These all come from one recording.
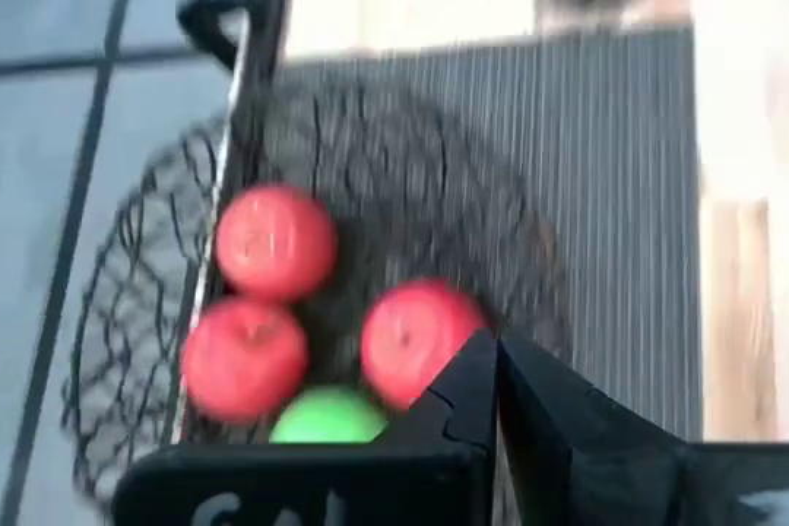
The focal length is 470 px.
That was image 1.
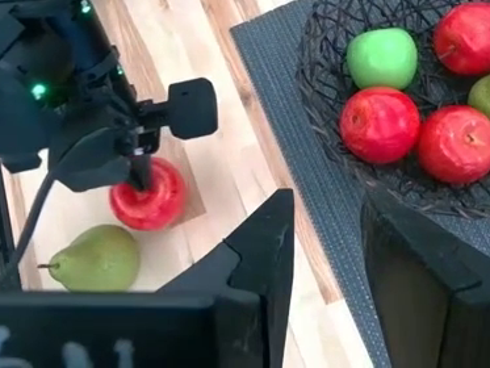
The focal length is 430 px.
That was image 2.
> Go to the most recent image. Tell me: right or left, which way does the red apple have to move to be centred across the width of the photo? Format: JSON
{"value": "left"}
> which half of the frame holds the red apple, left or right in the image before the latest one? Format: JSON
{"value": "left"}
